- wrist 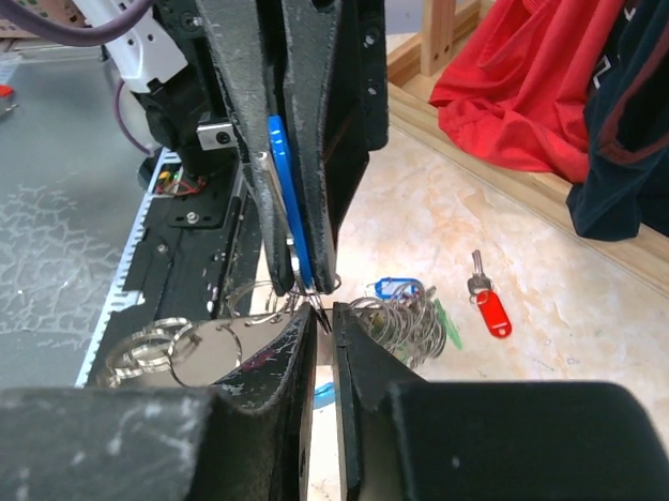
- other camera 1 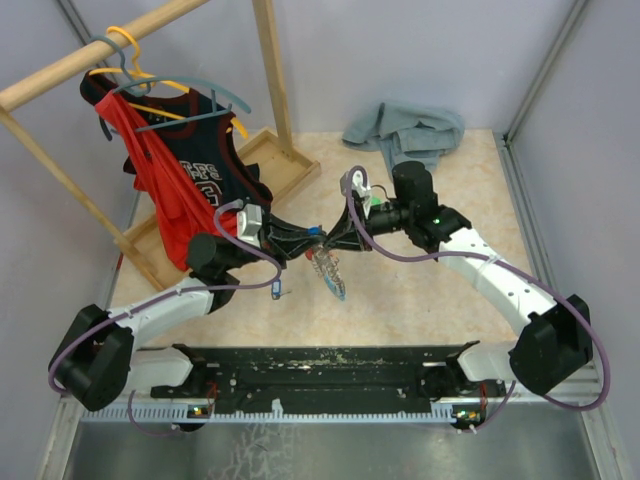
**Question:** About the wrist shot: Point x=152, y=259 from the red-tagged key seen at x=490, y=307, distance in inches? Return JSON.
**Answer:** {"answer_in": 14.7}

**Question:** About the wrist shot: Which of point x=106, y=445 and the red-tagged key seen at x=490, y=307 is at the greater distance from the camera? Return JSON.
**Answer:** {"answer": "red-tagged key seen at x=490, y=307"}

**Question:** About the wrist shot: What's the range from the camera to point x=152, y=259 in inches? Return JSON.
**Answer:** {"answer_in": 19.1}

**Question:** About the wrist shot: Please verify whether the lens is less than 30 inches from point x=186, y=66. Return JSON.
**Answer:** {"answer": true}

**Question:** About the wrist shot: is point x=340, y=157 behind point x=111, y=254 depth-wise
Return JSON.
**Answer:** {"answer": false}

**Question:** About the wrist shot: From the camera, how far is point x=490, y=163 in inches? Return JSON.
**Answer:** {"answer_in": 17.0}

